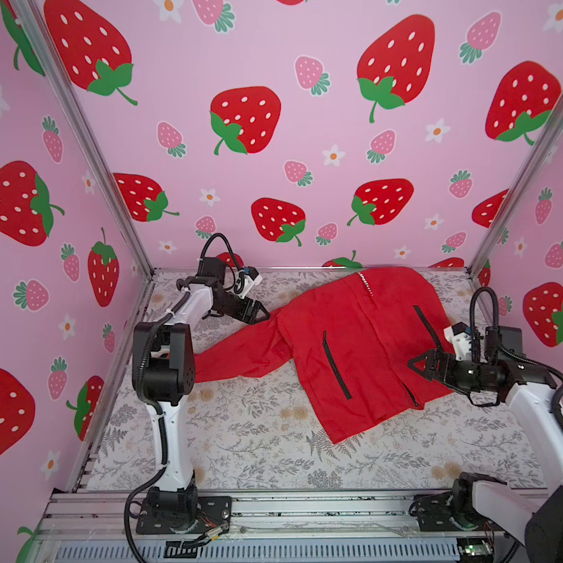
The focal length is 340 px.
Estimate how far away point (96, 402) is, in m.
0.956
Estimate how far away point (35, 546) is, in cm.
72.6
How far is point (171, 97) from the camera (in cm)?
83.6
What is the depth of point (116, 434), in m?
0.868
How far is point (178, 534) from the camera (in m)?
0.718
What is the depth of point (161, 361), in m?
0.580
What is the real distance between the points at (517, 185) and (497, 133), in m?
0.173
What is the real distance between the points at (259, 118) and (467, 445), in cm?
97.9
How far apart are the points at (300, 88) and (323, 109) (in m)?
0.074
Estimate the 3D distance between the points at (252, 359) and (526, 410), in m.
0.640
